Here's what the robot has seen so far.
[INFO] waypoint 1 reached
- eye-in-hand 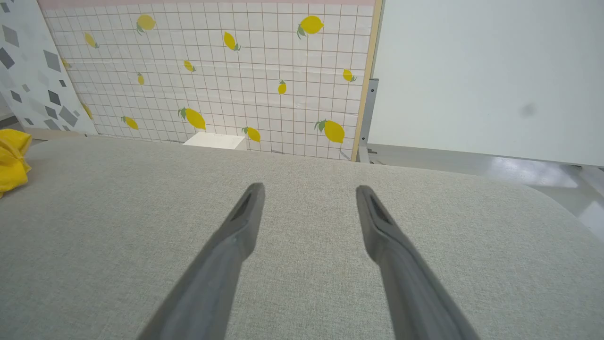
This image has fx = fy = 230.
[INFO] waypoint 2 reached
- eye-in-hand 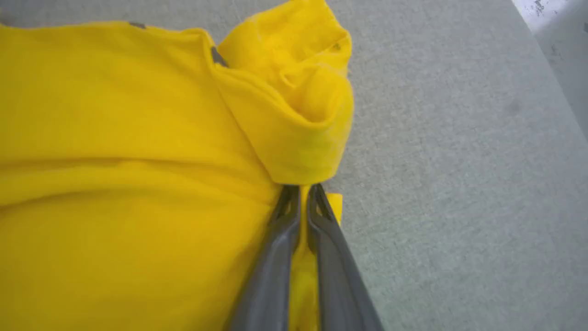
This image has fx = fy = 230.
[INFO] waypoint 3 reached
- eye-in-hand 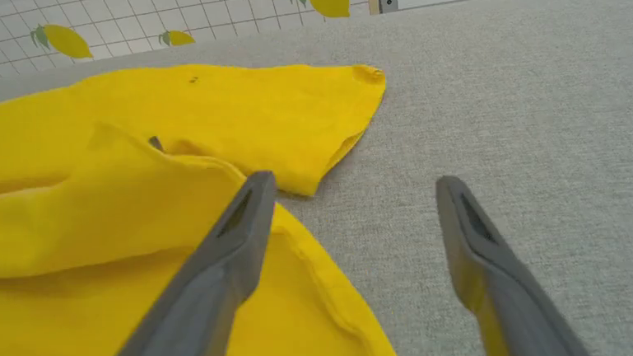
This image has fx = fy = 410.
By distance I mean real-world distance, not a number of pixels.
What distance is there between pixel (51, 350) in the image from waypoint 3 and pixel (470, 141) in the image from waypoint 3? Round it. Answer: Around 20 cm.
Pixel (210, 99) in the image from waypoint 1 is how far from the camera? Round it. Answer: Pixel (210, 99) in the image from waypoint 1 sits about 91 cm away.
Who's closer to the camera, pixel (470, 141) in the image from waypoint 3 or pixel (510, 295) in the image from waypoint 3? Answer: That would be pixel (510, 295) in the image from waypoint 3.
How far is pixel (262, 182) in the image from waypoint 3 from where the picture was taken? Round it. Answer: Close to 10 cm.
